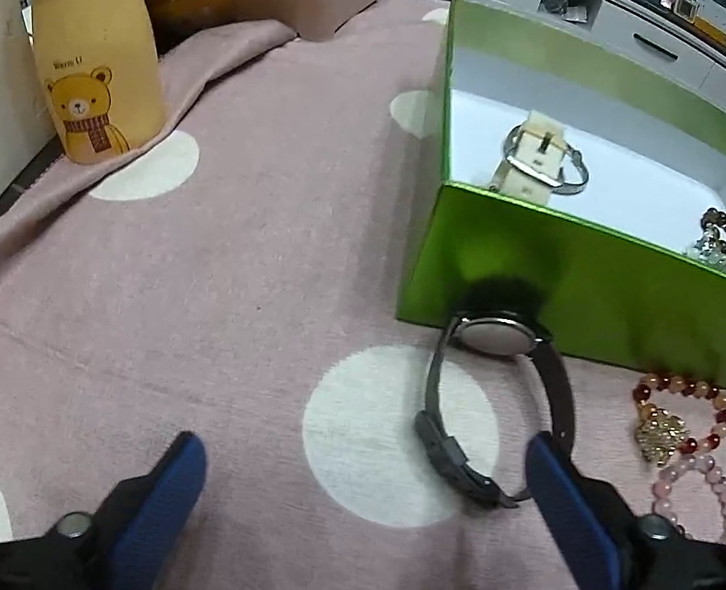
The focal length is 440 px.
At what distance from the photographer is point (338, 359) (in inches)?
6.46

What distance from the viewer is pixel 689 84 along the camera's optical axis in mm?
1394

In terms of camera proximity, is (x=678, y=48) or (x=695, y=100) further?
(x=678, y=48)

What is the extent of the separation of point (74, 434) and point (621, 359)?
226mm

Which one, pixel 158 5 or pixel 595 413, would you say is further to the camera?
pixel 158 5

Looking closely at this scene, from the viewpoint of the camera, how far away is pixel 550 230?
12.3cm

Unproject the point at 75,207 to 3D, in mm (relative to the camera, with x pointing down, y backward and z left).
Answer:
(-46, -189, 146)

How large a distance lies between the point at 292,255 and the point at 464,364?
3.37 inches

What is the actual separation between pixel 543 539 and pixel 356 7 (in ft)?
1.392

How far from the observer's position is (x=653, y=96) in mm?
247

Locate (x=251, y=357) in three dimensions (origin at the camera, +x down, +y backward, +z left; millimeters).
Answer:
(23, -160, 42)

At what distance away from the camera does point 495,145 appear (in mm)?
256

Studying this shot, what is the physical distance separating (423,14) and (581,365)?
37.6 centimetres

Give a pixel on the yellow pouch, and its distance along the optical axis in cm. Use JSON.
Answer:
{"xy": [94, 38], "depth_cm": 15.8}

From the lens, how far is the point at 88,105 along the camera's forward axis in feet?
0.594

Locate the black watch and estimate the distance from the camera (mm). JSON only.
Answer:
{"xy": [490, 391], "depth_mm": 165}

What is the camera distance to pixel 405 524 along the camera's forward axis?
0.133 m

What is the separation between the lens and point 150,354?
15.4 centimetres

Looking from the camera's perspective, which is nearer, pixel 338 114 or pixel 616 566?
pixel 616 566
